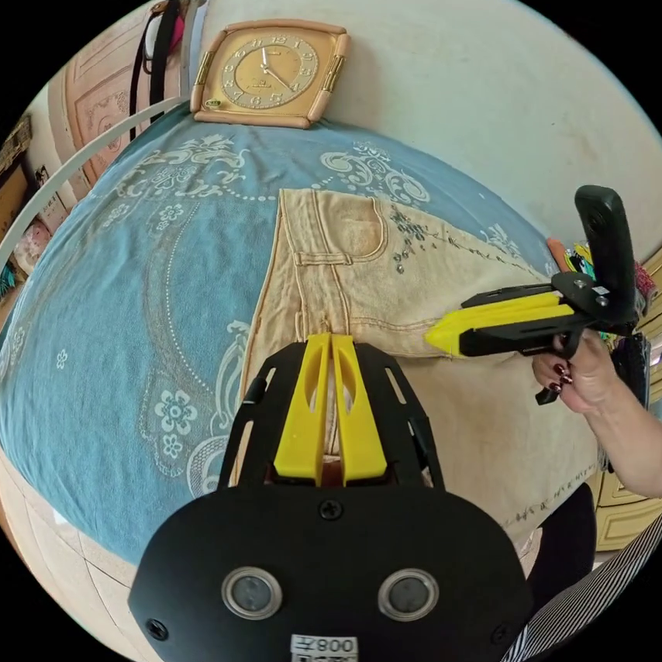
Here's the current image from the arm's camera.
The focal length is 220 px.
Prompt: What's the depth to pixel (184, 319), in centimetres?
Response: ~17.0 cm.

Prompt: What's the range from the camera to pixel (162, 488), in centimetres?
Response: ~10.8 cm.

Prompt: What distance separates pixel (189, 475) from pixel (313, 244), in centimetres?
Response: ~24.1 cm.

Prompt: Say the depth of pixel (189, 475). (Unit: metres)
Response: ~0.121 m.

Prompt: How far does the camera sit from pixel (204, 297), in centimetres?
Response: ~18.4 cm.

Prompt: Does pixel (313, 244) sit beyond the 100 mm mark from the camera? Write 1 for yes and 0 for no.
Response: 1

